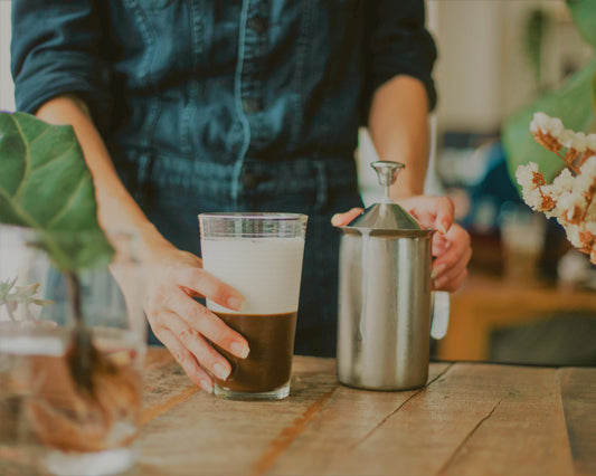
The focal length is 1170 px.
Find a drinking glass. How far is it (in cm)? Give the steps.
Location: (264, 294)
Endpoints: (253, 213), (264, 399)
Span in the image = sqrt((264 - 253)^2 + (399 - 213)^2) = 186 px
Physical span: about 14.8 cm
Depth = focal length * physical span / span in the image = 1170 * 14.8 / 186 = 93.1 cm
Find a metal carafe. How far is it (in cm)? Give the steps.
Location: (385, 295)
Endpoints: (382, 389), (387, 163)
Span in the image = sqrt((387 - 382)^2 + (389 - 163)^2) = 226 px
Physical span: about 18.6 cm
Depth = focal length * physical span / span in the image = 1170 * 18.6 / 226 = 96.3 cm
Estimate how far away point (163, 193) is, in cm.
127.8
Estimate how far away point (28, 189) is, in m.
0.765
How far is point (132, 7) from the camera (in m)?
1.261
